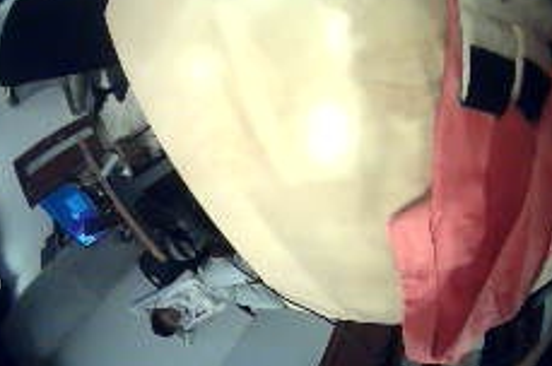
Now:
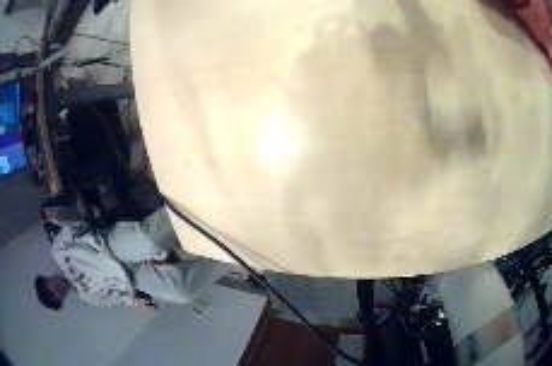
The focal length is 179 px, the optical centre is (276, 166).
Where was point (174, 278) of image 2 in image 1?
[268, 292]
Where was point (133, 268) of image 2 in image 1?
[232, 289]
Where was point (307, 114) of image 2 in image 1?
[352, 288]
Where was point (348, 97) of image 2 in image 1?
[372, 287]
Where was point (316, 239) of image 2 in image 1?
[365, 314]
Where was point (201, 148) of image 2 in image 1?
[297, 285]
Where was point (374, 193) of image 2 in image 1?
[390, 307]
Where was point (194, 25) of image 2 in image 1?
[273, 245]
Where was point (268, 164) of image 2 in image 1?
[336, 296]
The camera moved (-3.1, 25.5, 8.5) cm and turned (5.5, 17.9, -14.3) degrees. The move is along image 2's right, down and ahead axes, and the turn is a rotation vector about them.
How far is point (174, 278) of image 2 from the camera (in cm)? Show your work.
Same point in image 1: (268, 292)
Lens distortion: too large to triangulate
Depth: about 75.5 cm
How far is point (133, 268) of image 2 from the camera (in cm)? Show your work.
Same point in image 1: (232, 289)
Lens distortion: too large to triangulate
Depth: about 79.8 cm
